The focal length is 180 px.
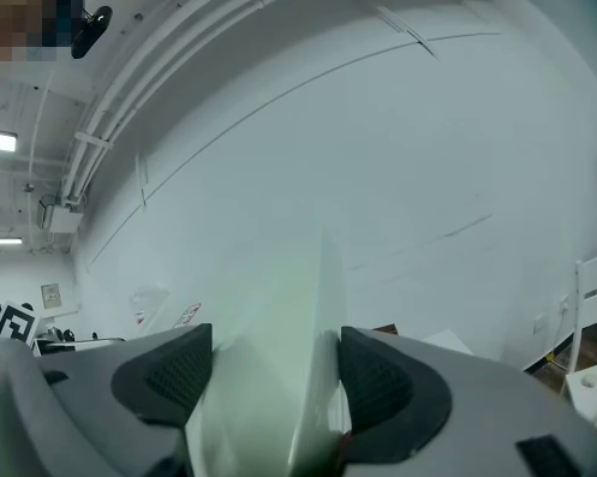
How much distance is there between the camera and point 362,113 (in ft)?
2.703

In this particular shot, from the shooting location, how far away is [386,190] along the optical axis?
31.98 inches

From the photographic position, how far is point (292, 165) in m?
0.933

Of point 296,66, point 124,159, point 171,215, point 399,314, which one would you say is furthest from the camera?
point 124,159

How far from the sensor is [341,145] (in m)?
0.860

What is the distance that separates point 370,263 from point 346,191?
36.1 centimetres

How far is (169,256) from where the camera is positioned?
122.3cm

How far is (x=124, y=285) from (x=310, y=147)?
7.868 feet

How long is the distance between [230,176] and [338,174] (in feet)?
2.140

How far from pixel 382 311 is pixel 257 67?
68.10 inches

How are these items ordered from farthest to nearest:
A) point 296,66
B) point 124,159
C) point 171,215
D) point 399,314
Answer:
point 124,159 > point 171,215 > point 296,66 > point 399,314

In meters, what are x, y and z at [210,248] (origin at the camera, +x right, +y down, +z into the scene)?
(-0.573, 0.066, 1.096)

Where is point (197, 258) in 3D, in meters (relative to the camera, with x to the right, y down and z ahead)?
(-0.698, 0.147, 1.133)

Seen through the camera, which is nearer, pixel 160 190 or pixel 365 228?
pixel 365 228

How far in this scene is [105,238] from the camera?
1671 mm

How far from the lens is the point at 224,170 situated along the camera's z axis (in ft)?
3.465

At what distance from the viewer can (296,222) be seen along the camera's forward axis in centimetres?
93.4

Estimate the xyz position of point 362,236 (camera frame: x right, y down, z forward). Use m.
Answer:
(0.302, -0.011, 0.848)

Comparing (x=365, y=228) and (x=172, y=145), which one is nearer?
(x=365, y=228)

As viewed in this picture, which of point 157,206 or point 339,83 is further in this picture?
point 157,206

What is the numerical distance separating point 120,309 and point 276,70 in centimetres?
304.1

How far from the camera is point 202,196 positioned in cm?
110.9

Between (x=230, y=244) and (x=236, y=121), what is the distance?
0.822 meters
